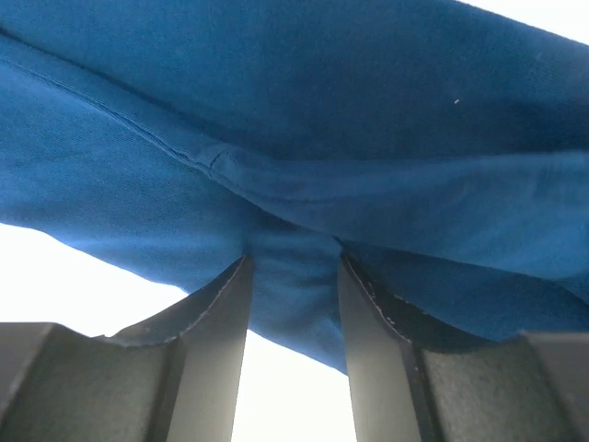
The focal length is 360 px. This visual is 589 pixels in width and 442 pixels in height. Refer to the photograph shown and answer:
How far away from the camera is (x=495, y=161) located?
11.1 centimetres

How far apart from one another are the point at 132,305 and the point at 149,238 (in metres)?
0.088

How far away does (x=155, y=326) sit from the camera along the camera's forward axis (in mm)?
77

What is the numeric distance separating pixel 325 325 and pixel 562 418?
127mm

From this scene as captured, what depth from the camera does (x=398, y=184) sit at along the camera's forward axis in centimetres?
12.0

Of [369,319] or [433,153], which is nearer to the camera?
[369,319]

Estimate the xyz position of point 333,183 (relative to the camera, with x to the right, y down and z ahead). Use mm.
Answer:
(13, -15, 125)

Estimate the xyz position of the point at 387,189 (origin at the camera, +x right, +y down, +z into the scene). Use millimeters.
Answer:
(31, -12, 121)

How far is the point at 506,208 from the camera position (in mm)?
113

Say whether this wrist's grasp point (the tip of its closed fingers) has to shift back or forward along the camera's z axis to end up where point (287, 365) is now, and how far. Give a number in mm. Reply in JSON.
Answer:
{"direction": "forward", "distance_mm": 47}

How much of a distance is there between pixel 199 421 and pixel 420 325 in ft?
0.169

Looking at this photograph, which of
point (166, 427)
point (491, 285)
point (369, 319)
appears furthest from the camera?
point (491, 285)

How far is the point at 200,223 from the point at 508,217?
110 mm

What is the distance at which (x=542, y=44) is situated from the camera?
0.324ft

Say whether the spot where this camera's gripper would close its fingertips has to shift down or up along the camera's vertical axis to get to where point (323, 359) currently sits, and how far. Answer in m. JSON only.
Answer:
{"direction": "down", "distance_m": 0.042}

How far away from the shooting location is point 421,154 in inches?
4.78

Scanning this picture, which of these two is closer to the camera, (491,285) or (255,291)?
(491,285)

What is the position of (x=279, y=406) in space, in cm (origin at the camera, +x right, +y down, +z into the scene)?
(-1.0, 11.1, 21.9)

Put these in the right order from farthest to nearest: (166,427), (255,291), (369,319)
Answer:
1. (255,291)
2. (369,319)
3. (166,427)

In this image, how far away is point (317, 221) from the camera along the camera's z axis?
128 mm

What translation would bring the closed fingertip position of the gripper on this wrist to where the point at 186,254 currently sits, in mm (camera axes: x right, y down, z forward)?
(-46, -5, 5)

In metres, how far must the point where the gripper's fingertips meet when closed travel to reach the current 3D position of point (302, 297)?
0.014

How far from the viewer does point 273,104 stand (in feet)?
0.420

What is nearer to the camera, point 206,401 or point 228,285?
point 206,401

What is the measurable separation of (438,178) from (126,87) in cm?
11.8

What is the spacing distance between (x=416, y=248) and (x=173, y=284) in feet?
0.357

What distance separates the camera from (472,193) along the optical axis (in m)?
0.115
